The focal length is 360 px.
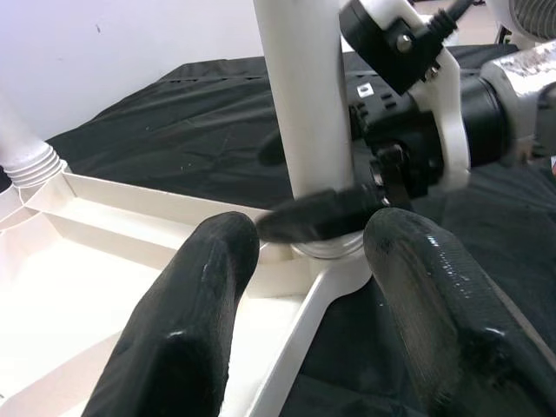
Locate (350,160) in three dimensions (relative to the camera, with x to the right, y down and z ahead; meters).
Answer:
(0.036, -0.024, 0.189)

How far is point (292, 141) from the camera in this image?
0.18m

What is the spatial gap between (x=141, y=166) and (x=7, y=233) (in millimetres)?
177

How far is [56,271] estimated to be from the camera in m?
0.32

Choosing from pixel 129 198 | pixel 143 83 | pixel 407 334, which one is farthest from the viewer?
pixel 143 83

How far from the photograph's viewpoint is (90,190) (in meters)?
0.38

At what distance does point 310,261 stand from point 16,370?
0.21 metres

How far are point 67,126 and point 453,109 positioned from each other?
646mm

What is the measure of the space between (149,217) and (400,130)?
25.4 centimetres

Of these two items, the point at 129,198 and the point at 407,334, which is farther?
the point at 129,198

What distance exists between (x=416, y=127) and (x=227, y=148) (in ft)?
1.03

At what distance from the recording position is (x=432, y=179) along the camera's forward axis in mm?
181

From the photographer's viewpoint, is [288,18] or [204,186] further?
[204,186]

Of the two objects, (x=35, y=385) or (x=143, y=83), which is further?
(x=143, y=83)

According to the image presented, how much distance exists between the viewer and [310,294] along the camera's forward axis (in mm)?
206

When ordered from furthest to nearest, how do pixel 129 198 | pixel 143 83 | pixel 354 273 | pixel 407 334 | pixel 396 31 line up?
pixel 143 83, pixel 129 198, pixel 354 273, pixel 396 31, pixel 407 334

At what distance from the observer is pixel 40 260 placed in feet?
1.10

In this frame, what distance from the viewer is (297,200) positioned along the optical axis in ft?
0.64

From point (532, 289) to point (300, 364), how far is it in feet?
0.49

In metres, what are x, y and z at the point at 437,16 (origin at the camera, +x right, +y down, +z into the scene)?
(0.063, -0.076, 0.143)

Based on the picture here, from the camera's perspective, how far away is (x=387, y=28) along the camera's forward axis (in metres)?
0.14

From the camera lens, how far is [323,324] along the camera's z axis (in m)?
0.22

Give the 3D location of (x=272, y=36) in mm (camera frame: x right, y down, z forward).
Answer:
(-5, -76, 159)
